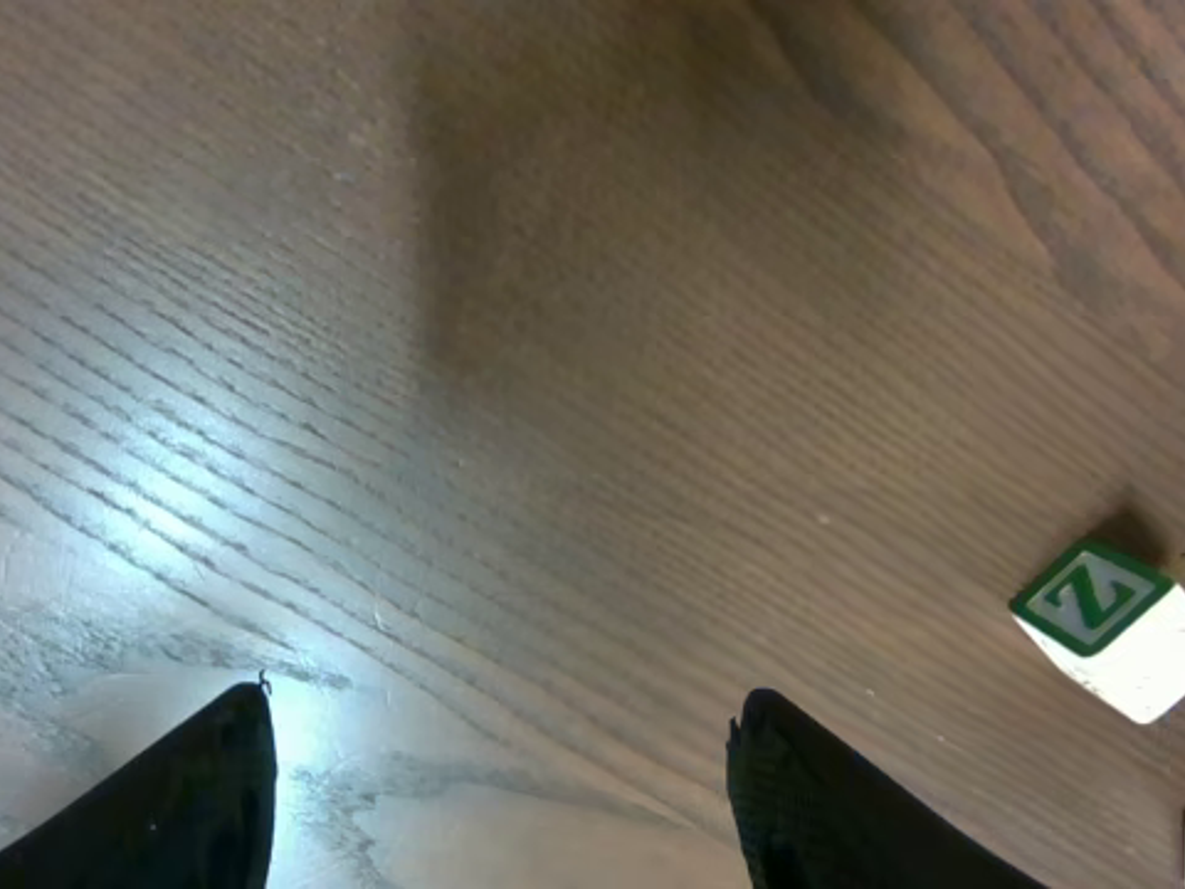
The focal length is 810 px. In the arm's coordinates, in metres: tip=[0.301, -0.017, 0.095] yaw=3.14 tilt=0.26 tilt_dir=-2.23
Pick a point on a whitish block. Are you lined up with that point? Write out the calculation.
Whitish block: at (1117, 621)
Spot straight below the gripper: (432, 477)
Gap right in the picture ≈ 0.173 m
Gap up in the picture ≈ -0.037 m
Picture right, in the arm's axes = (cos(yaw), sin(yaw)) = (cos(3.14), sin(3.14)) = (-1.000, 0.002)
Picture up, in the arm's axes = (-sin(yaw), cos(yaw)) = (-0.002, -1.000)
Move = gap right × picture right + gap up × picture up = 0.173 × (-1.000, 0.002) + (-0.037) × (-0.002, -1.000) = (-0.173, 0.037) m
Target = tip + move = (0.301, -0.017) + (-0.173, 0.037) = (0.128, 0.020) m
Distance to move = √((-0.173)² + 0.037²) = 0.177 m
Lined up (within 0.02 m)? 0.177 ≥ 0.02, so no
